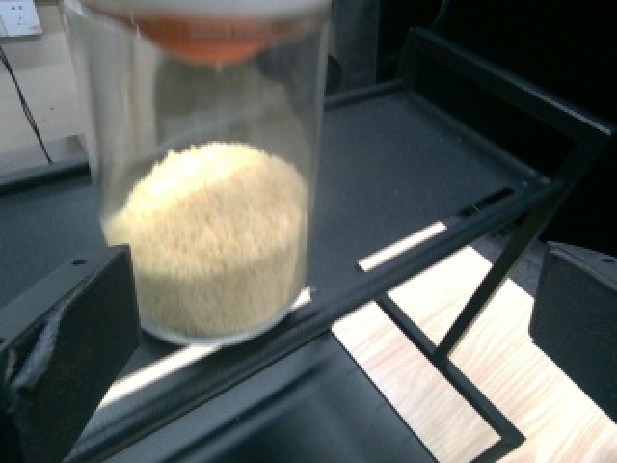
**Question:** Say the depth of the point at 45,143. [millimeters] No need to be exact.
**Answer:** 1460 mm

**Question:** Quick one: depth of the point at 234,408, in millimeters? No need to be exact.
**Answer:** 400 mm

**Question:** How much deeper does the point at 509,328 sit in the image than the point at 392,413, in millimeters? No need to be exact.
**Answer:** 100 mm

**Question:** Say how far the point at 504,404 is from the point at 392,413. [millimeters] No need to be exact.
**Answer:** 125 mm

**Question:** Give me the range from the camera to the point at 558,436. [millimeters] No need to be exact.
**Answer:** 424 mm

